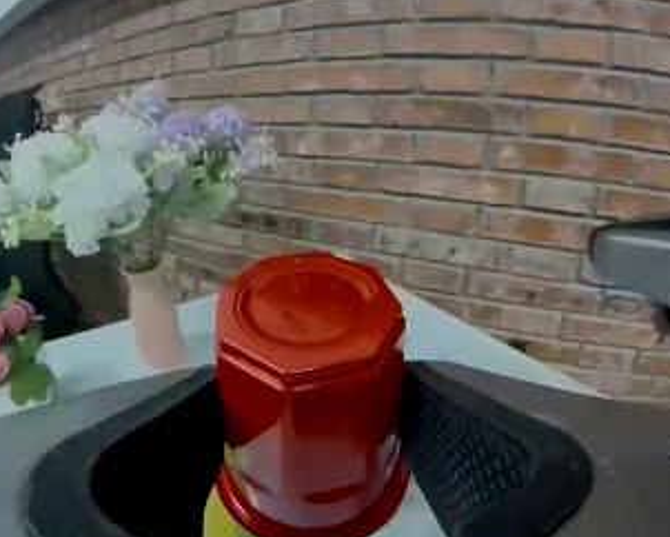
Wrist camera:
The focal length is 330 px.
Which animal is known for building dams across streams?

Beavers are known for building dams across streams.

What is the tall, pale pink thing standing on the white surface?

A flower vase

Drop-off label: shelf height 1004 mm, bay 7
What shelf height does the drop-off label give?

The label gives a shelf height of 1004 mm.

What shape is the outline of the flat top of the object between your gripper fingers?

Octagonal

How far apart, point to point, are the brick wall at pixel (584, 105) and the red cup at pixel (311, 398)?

0.577 meters

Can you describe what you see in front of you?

A shiny red cup-like object is upside down between my dark gripper fingers, above a white surface. Behind it to the left is a pale pink vase of white and purple flowers, with some pink flowers at the left edge. A brick wall fills the background.

